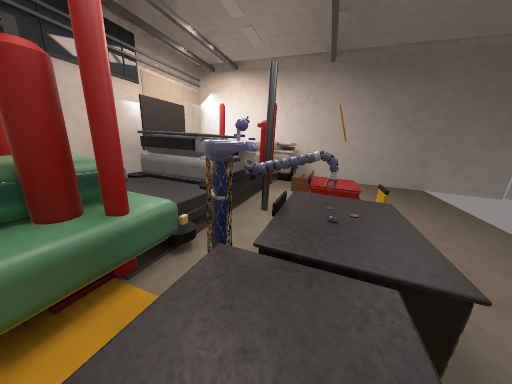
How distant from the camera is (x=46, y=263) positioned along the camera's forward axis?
150.6cm

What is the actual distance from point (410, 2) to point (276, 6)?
12.298ft

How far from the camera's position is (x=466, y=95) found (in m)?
7.04

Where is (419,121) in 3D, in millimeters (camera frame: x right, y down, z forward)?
(6743, -2907, 7705)

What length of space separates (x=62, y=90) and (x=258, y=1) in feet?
20.82

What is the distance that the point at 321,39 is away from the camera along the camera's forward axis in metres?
7.33

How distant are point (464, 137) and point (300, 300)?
1054.2 centimetres

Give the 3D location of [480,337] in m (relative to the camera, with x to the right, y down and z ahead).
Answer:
(2.212, 1.434, 1.841)

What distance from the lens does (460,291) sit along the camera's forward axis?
1.07m

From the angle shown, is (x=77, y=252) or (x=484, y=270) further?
(x=484, y=270)

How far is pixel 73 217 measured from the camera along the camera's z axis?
6.534 ft

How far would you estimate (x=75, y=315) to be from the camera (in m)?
1.84

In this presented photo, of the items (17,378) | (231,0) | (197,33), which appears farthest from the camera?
(197,33)

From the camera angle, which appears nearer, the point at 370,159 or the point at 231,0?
the point at 231,0

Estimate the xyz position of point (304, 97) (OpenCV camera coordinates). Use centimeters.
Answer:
(234.3, -456.6, 902.7)

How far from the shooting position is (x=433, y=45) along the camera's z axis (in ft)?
23.14

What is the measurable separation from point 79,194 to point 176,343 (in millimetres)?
2191

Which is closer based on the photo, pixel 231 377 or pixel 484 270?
pixel 231 377

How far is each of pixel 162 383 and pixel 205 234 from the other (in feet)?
9.82

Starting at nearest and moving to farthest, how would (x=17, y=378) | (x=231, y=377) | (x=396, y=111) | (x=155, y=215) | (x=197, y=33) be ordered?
(x=231, y=377) < (x=17, y=378) < (x=155, y=215) < (x=197, y=33) < (x=396, y=111)

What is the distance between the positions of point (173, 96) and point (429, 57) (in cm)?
1088.9

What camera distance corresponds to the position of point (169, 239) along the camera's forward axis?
2.80m

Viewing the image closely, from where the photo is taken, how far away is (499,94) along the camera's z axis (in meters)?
6.74
